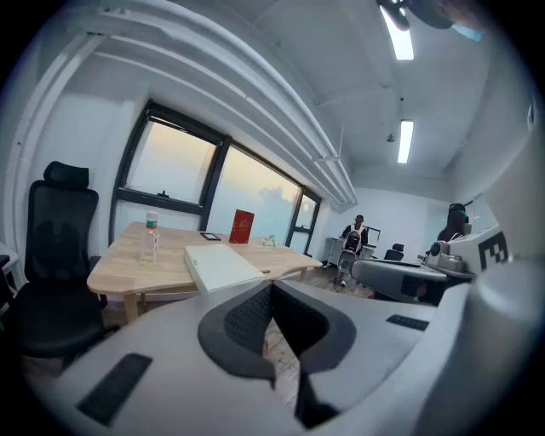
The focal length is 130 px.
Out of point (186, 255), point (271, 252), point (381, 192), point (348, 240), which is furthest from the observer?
point (381, 192)

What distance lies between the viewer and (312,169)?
6.689ft

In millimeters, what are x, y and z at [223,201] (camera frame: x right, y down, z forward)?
(-574, -195, 1459)

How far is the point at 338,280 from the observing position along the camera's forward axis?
2405mm

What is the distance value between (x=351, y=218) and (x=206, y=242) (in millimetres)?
3572

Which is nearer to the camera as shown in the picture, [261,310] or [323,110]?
[261,310]

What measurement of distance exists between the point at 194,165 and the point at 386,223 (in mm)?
4061

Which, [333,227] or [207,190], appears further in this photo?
[333,227]

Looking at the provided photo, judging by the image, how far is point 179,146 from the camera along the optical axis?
3.313ft

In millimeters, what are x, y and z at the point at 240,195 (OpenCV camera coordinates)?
(-404, -289, 1608)

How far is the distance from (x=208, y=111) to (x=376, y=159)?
149.13 inches

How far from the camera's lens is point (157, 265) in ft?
1.246

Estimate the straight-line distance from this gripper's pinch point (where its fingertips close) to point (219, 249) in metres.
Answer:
0.580

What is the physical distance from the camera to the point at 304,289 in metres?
0.090

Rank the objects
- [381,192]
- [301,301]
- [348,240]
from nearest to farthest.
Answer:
[301,301] → [348,240] → [381,192]

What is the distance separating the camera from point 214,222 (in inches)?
55.68

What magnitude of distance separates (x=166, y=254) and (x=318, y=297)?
665 mm

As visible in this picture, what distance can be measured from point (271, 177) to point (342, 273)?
94.38 inches

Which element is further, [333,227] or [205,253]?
[333,227]

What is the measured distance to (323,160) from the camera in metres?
1.601

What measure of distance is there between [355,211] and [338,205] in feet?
1.650

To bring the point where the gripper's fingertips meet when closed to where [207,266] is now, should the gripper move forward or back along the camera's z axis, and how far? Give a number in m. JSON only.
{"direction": "forward", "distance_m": 0.309}

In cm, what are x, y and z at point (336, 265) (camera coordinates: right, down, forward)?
(169.4, 124.5, 305.3)

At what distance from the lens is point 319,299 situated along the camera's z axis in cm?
7.3

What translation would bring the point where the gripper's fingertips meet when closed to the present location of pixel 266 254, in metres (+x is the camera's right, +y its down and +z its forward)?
(-0.046, 0.219, 0.829)

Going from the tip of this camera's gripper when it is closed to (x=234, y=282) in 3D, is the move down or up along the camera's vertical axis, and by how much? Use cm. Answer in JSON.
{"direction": "down", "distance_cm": 15.5}

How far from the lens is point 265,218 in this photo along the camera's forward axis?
6.500 feet
